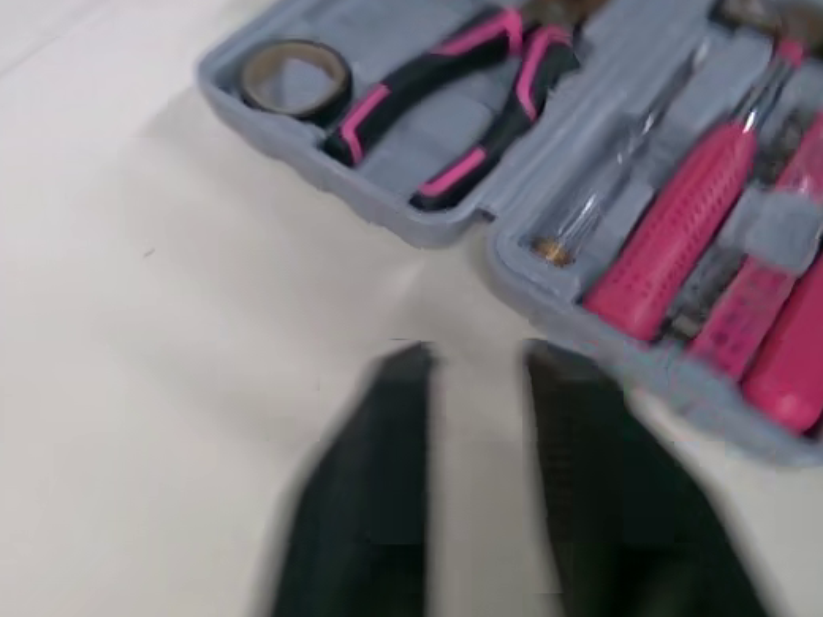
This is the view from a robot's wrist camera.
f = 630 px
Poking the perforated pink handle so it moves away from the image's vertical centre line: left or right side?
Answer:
Left
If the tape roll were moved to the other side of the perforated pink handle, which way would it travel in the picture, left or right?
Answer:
Right
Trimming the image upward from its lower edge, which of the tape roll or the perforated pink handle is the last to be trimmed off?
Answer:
The tape roll
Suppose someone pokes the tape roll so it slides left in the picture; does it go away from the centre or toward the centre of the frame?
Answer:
Away from the centre
